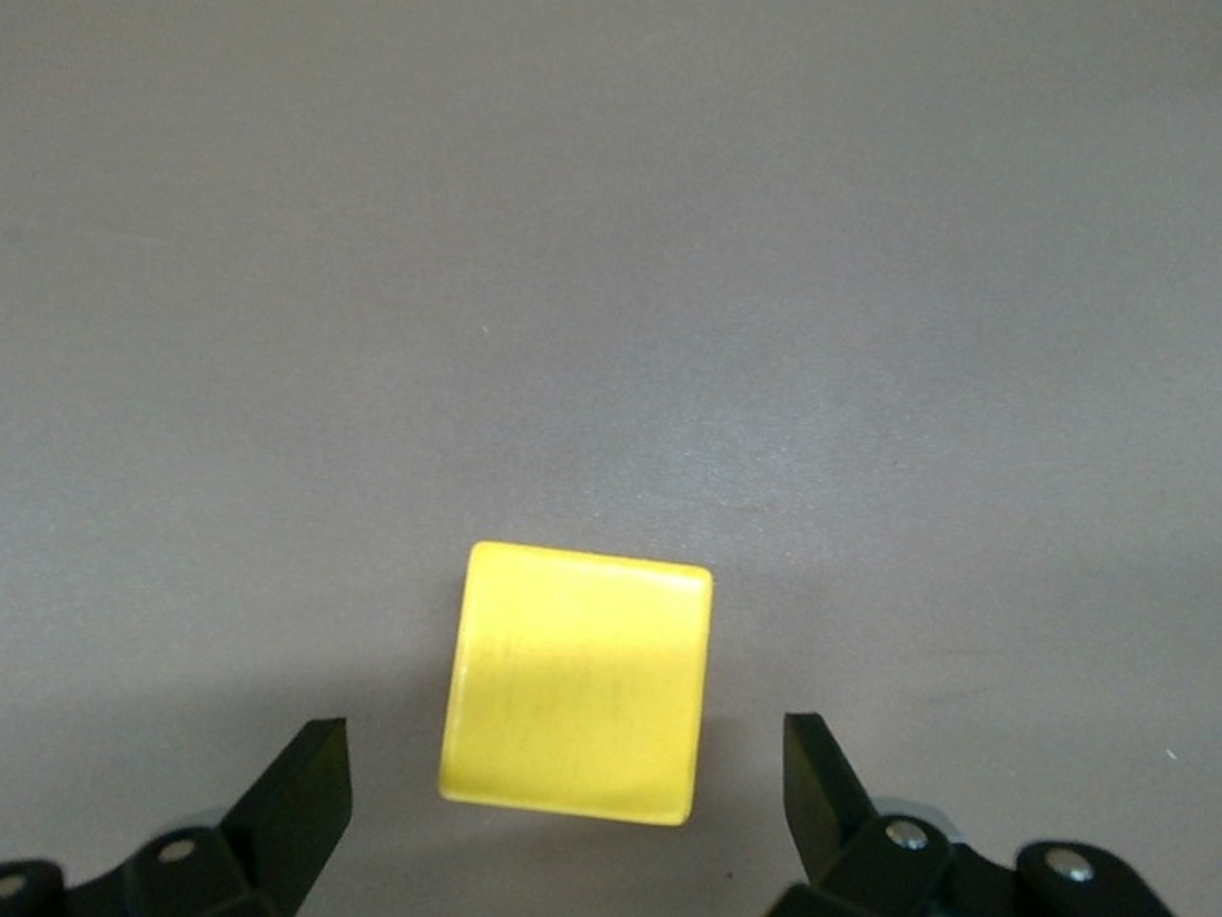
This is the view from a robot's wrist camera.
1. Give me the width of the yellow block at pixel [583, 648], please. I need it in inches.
1.9
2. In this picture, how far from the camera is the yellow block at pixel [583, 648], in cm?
14.1
